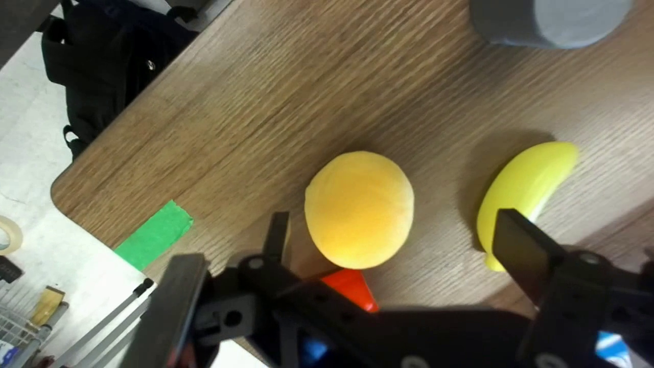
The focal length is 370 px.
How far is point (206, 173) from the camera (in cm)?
24.4
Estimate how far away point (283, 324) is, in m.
0.10
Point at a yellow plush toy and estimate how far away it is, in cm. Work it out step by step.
Pixel: (359, 190)
Edges: (305, 210), (413, 210)
Span in the image = 413 − 305 = 108 px
Actual span ≈ 6.3 cm
Depth = focal length × actual span ÷ span in the image = 370 × 6.3 ÷ 108 = 21.6 cm
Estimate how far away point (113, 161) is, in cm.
23.7
